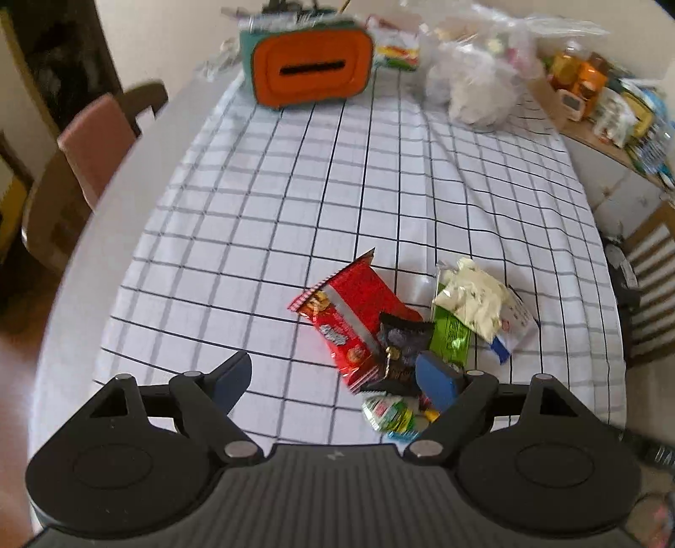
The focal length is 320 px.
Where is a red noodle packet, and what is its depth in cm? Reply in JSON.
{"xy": [343, 305], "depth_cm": 28.7}
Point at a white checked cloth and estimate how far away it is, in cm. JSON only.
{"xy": [273, 200], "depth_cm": 37.6}
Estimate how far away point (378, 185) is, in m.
0.40
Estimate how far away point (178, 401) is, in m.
0.08
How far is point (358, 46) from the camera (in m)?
0.38
